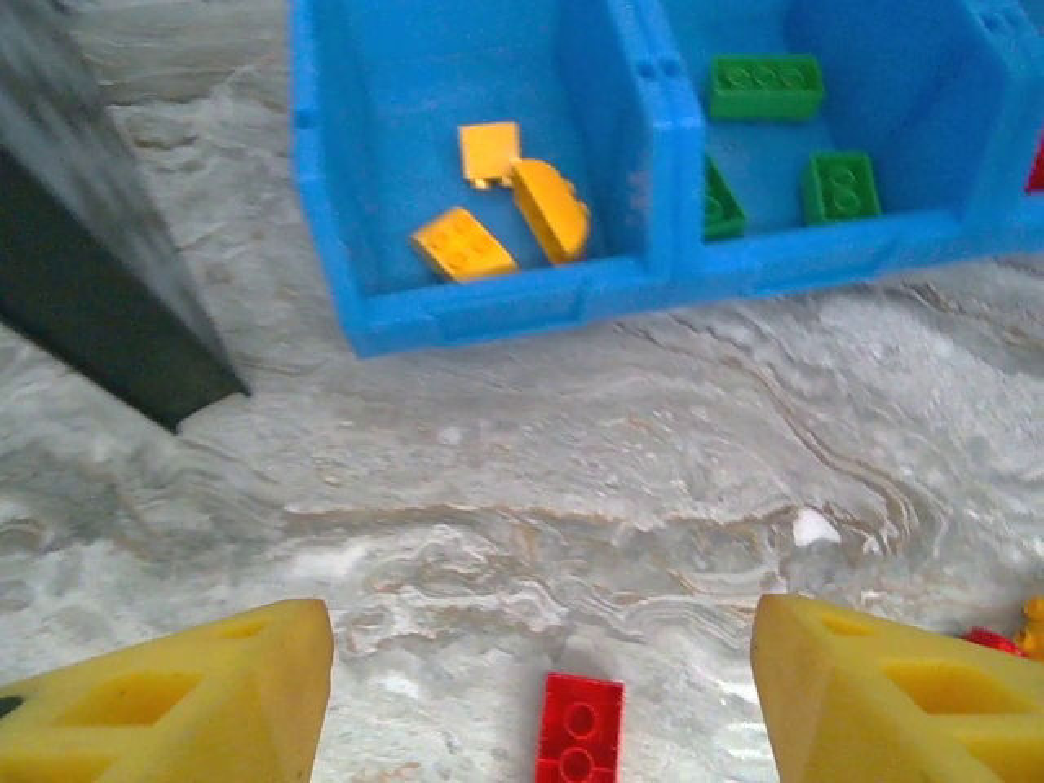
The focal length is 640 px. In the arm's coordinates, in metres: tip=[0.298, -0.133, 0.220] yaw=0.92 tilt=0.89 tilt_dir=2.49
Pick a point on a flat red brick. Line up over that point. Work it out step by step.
Flat red brick: at (579, 728)
Where the gripper would land: (537, 676)
Offset right in the picture: about 0.017 m
Offset up in the picture: about -0.019 m
Picture right, in the arm's axes = (cos(yaw), sin(yaw)) = (cos(0.92), sin(0.92)) = (0.606, 0.796)
Picture up, in the arm's axes = (-sin(yaw), cos(yaw)) = (-0.796, 0.606)
Move = offset right * picture right + offset up * picture up = 0.017 * (0.606, 0.796) + (-0.019) * (-0.796, 0.606) = (0.025, 0.002) m
New position = tip + move = (0.298, -0.133) + (0.025, 0.002) = (0.323, -0.131) m
Length of the move = sqrt(0.025^2 + 0.002^2) = 0.025 m
Lined up already (within 0.02 m)? 0.025 >= 0.02, so no
